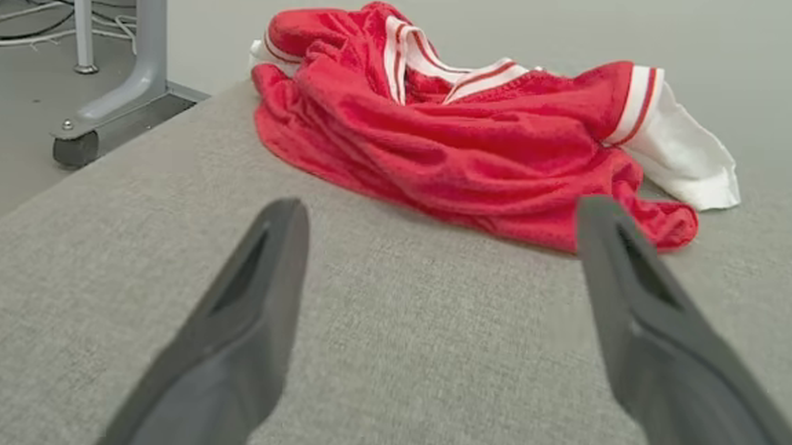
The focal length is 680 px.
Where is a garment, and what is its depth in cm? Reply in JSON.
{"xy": [473, 131], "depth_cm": 33.0}
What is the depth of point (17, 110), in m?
1.140
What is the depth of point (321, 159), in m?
0.358
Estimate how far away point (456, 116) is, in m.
0.349
